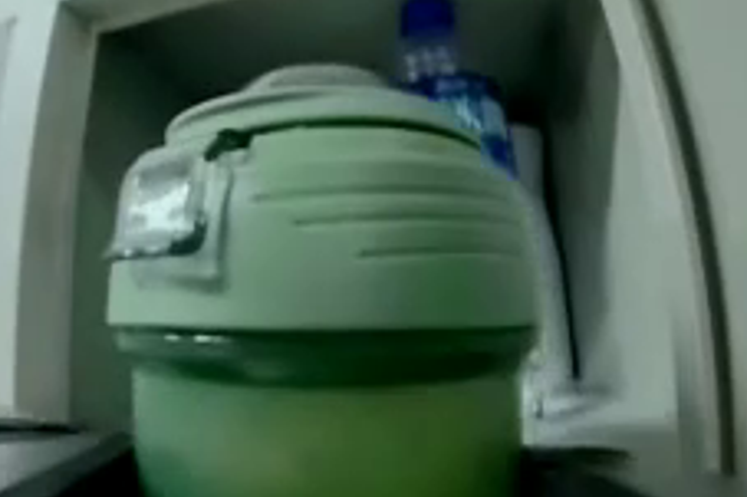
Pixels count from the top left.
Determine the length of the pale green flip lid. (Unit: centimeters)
6.3
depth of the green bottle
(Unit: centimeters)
6.3
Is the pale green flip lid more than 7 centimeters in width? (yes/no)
No
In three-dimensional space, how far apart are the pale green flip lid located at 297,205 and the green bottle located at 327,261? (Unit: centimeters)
0.8
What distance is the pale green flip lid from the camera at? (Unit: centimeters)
6.4
